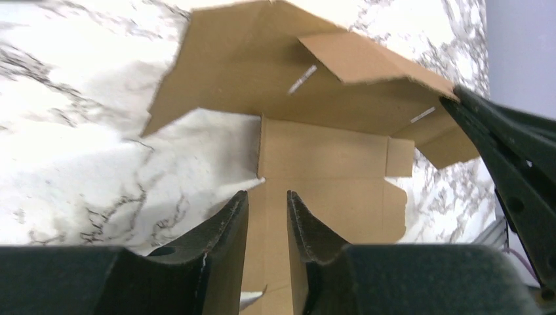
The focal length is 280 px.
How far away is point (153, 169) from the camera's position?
0.173 metres

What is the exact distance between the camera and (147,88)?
0.170 metres

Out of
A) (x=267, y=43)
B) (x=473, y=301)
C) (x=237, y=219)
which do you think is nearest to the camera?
(x=473, y=301)

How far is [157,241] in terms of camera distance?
17.4 centimetres

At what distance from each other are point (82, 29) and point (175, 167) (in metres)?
0.089

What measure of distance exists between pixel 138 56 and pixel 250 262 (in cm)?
15.9

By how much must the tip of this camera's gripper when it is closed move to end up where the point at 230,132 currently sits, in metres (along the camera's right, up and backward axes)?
(-0.029, 0.040, -0.057)

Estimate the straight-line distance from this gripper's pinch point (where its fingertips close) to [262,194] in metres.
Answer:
0.076

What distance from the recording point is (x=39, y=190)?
0.455 feet

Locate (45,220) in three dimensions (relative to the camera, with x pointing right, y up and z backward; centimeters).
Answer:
(-11.7, -3.0, -14.0)

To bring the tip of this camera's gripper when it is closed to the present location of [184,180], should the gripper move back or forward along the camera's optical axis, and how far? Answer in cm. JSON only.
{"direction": "forward", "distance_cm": 3.6}

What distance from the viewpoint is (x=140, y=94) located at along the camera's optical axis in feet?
0.552

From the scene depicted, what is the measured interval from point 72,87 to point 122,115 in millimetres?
27

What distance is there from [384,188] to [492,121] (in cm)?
17.7

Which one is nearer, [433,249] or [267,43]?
[433,249]

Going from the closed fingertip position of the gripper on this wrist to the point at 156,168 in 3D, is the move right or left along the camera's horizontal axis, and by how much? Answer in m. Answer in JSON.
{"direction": "left", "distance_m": 0.069}

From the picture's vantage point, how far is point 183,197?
0.185 m

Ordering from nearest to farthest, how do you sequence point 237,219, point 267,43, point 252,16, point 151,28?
point 237,219
point 252,16
point 267,43
point 151,28

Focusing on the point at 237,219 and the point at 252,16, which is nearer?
the point at 237,219

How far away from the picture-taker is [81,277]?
3.2cm

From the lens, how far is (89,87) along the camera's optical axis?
15.2 centimetres

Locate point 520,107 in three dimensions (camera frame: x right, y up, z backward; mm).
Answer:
(506, 113, -591)

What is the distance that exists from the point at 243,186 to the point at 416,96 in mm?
161

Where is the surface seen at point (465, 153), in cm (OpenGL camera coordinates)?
(19.2, 0.8, -29.3)

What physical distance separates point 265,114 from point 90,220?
133 mm

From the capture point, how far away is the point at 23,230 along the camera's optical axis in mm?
135

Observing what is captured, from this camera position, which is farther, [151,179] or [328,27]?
[151,179]
